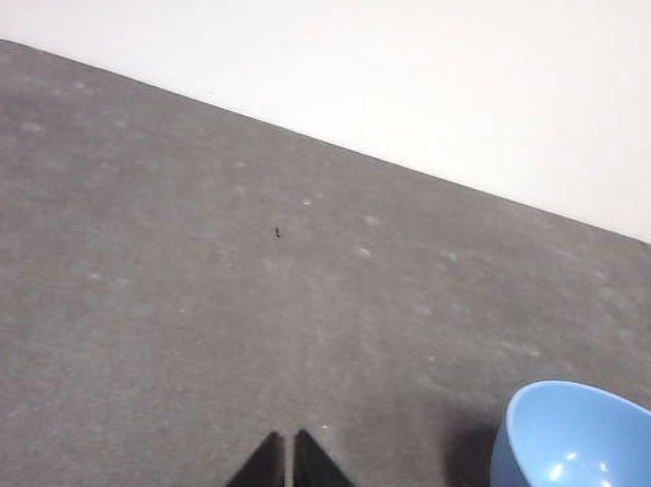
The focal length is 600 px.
The axial distance from the jaws to the blue bowl at pixel (598, 482) is 15.8 centimeters.
Depth aside, aligning with the blue bowl at pixel (598, 482) needs a move of 16.0 centimeters to the right and 12.6 centimeters down.
